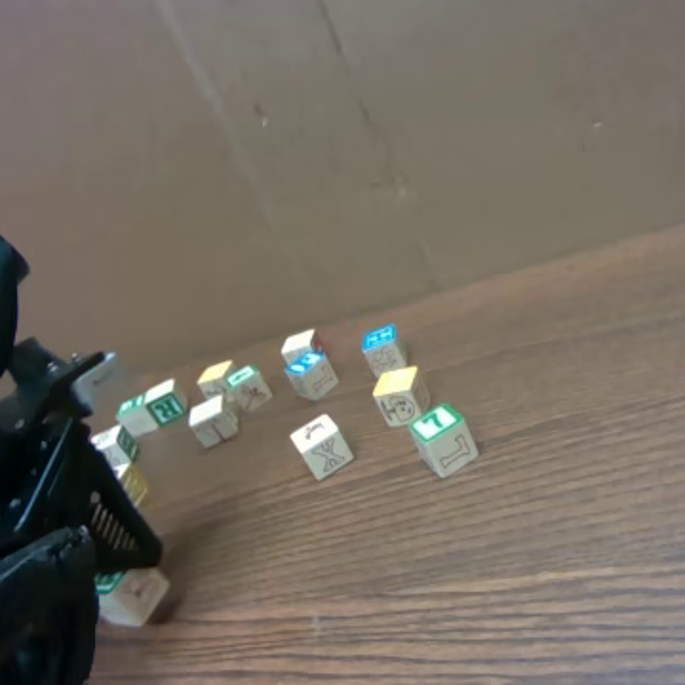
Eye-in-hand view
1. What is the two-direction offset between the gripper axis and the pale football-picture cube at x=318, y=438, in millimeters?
left 76 and down 171
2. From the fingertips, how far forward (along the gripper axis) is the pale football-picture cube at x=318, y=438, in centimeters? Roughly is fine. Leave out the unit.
29
